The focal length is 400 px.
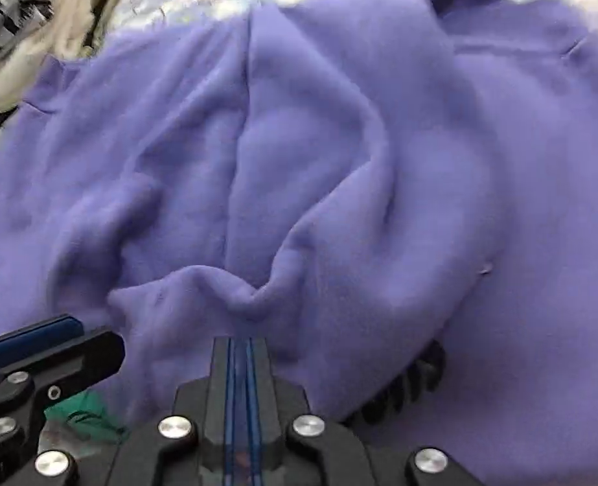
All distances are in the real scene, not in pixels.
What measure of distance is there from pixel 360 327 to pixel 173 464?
0.239 ft

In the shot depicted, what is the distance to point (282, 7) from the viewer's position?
21.4 centimetres

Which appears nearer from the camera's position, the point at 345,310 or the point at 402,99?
the point at 345,310

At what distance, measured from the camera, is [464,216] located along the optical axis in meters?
0.127

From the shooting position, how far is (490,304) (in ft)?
0.500

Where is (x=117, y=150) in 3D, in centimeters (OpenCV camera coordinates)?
(-9.9, -5.2, 19.9)

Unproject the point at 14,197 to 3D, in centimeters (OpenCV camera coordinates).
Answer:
(-21.7, -3.6, 24.7)

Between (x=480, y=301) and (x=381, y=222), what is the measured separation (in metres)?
0.060

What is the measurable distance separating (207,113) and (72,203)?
0.086m

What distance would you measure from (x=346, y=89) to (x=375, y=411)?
0.443 feet

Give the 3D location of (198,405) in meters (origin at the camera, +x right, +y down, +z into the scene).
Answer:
(-0.023, 0.039, 0.087)

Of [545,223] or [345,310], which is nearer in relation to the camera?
[345,310]

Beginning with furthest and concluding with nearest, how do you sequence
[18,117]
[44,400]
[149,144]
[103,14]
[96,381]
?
[103,14], [18,117], [149,144], [96,381], [44,400]

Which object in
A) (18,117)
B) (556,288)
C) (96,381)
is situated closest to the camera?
(96,381)

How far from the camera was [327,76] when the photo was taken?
172 millimetres

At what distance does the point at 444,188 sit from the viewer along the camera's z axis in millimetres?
133

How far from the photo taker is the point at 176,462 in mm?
69

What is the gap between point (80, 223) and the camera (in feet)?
0.557

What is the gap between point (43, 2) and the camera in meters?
0.275

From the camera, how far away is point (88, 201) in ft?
0.586

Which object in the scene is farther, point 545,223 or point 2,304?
point 2,304

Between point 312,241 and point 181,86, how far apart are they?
13.6 cm
